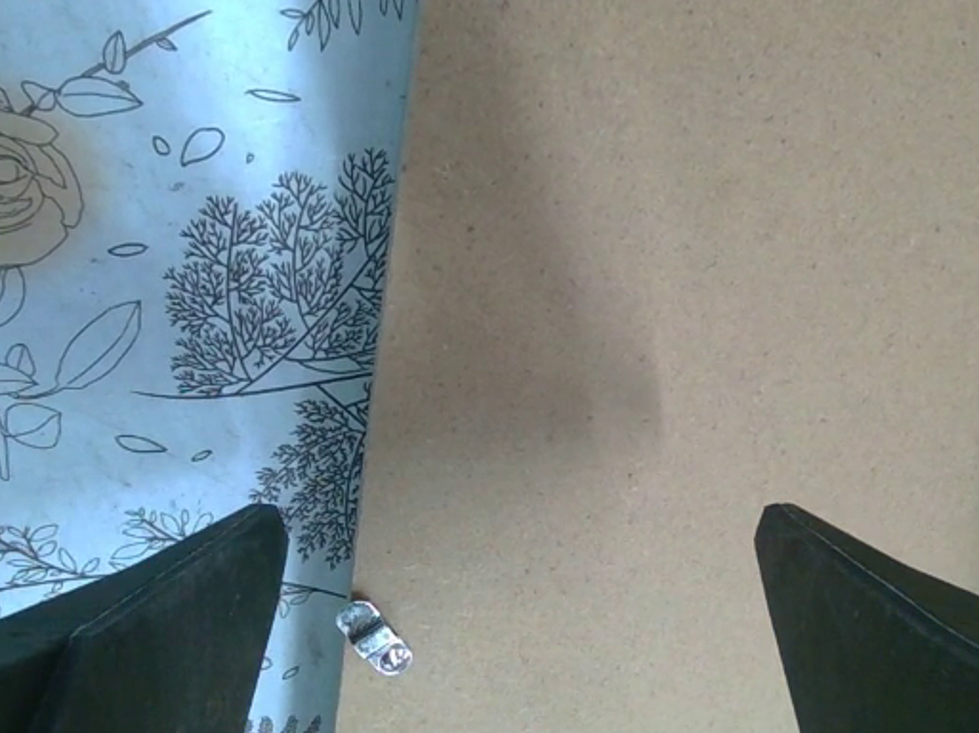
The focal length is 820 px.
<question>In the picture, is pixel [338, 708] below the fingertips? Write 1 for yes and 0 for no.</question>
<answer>1</answer>
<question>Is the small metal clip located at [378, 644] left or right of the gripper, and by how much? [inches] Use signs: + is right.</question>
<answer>-1.2</answer>
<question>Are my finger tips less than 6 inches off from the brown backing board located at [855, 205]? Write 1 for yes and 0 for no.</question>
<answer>1</answer>
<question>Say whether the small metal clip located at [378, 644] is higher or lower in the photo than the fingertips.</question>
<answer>lower</answer>
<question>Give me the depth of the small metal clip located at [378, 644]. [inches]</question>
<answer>6.7</answer>
